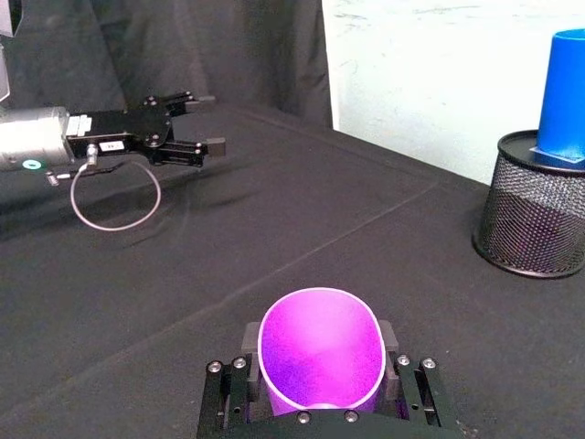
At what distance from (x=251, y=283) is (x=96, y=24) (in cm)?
63.5

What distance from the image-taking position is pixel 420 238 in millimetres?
356

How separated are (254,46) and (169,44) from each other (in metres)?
0.19

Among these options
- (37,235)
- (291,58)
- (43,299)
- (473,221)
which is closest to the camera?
(43,299)

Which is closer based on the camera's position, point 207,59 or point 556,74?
point 556,74

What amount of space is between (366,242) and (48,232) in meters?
0.37

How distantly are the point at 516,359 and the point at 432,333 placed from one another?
2.10 inches

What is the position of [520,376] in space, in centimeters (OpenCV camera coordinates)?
(14.5, 9.9, 22.6)

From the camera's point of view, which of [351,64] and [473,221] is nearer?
[473,221]

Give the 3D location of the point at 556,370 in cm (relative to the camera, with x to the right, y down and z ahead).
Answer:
(16.8, 9.6, 22.7)

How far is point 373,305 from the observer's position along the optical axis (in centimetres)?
28.8

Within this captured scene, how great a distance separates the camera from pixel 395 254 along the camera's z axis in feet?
1.11

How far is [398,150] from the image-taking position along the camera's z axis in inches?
35.51

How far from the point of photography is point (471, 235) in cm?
35.1

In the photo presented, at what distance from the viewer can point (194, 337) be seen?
0.910 ft

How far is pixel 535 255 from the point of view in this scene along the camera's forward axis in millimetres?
287

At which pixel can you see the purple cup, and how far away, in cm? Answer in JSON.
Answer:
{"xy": [320, 351], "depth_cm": 17.1}

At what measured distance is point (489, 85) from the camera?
0.65 meters
